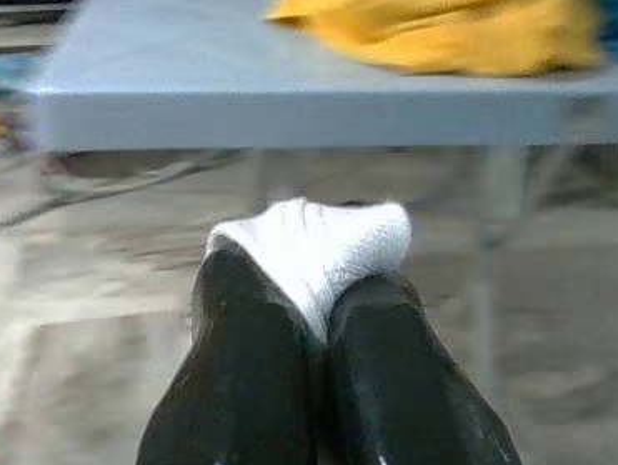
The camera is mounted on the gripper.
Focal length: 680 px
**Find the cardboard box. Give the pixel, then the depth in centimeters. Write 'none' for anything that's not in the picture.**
none

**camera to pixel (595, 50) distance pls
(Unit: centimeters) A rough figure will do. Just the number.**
52

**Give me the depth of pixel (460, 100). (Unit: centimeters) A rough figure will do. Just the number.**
46

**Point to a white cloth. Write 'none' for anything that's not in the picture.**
(312, 242)

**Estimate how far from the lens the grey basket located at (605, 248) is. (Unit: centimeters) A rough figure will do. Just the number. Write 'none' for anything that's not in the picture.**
none

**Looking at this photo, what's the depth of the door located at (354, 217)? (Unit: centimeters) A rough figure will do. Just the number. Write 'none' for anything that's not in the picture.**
none

